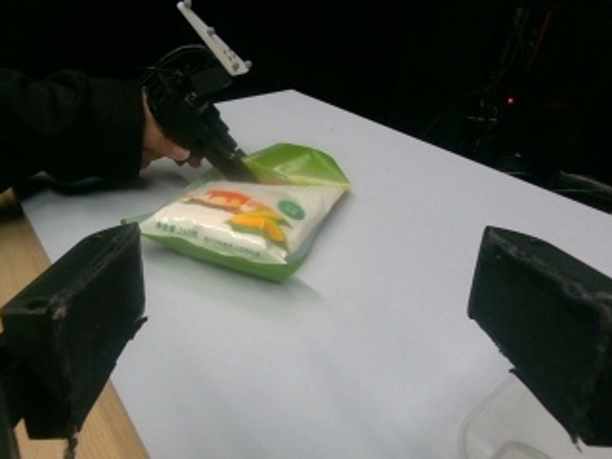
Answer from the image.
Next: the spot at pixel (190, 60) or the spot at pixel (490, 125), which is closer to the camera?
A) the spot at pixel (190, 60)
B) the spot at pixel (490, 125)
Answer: A) the spot at pixel (190, 60)
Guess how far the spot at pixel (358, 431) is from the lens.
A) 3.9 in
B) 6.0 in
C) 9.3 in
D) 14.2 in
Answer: C) 9.3 in
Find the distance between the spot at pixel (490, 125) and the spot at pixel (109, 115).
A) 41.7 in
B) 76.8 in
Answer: B) 76.8 in
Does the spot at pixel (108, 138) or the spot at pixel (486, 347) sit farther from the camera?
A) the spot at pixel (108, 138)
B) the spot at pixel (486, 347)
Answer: A) the spot at pixel (108, 138)
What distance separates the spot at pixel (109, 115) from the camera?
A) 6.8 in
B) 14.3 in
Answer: B) 14.3 in
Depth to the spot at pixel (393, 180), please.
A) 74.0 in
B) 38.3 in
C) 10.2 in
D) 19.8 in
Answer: D) 19.8 in
